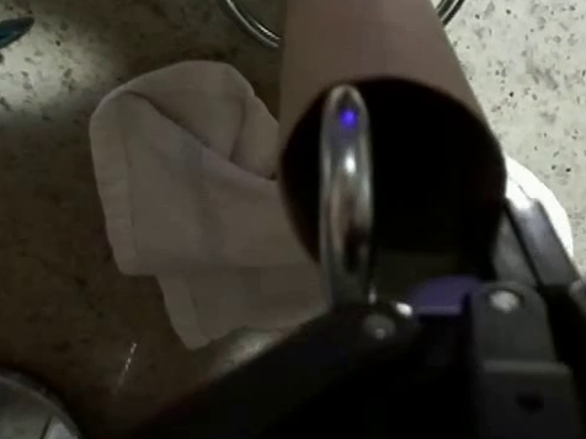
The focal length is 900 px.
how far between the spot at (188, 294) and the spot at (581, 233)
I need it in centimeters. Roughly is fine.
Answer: 22
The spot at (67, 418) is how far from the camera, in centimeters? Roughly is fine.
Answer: 53
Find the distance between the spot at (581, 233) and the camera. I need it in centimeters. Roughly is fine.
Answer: 49
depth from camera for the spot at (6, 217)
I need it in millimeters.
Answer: 496
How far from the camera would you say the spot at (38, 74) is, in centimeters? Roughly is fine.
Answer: 46
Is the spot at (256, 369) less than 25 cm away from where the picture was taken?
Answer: Yep
